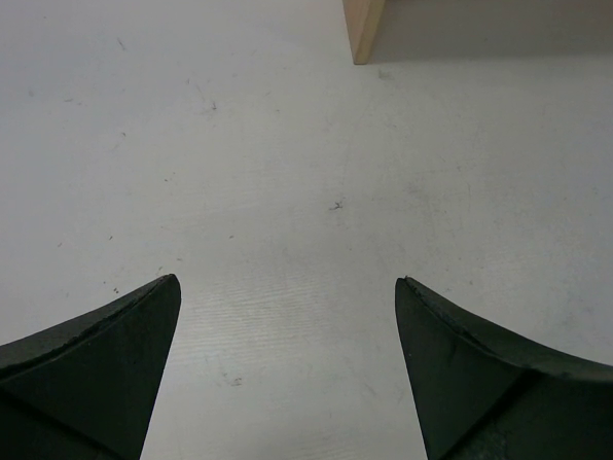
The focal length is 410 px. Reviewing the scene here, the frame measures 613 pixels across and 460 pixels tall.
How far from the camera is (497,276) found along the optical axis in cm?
38.9

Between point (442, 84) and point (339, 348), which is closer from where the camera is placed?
point (339, 348)

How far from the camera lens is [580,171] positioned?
435mm

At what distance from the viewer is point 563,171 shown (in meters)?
0.433

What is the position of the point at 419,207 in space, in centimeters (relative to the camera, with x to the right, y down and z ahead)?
(11.3, -2.3, 40.7)

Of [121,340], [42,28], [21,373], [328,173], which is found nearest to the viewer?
[21,373]

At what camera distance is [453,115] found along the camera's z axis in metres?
0.447

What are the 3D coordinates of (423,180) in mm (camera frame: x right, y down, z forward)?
(120, -51, 418)

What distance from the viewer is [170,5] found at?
1.543ft

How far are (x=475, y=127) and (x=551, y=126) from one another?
8.9 cm

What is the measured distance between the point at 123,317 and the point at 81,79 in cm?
42.3

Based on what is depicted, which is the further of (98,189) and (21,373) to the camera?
(98,189)

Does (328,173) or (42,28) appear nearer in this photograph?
(328,173)

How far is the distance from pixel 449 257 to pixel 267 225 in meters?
0.178

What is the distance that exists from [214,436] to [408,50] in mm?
449

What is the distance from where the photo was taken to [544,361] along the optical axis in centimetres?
7.4

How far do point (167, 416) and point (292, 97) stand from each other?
1.093ft

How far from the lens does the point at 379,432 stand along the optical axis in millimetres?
336

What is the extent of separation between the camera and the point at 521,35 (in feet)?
1.616

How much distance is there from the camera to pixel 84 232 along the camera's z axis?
0.375 metres

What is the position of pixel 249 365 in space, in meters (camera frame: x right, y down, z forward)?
(-0.049, 0.117, 0.346)

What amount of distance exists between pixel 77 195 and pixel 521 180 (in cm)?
45.0

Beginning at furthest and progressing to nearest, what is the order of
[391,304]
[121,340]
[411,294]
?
[391,304]
[411,294]
[121,340]
